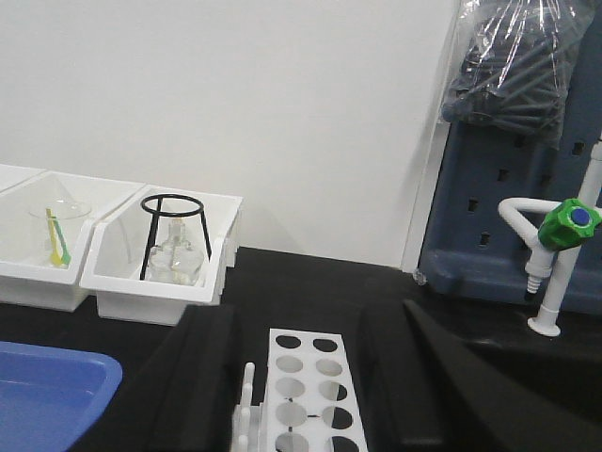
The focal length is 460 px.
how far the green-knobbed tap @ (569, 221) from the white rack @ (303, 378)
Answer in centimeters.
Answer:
28.7
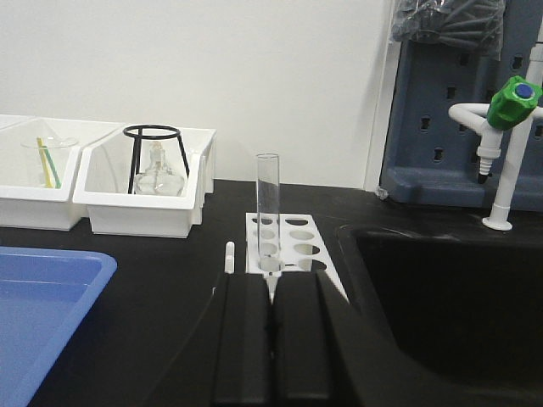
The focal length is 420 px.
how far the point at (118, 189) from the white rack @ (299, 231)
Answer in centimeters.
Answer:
36.9
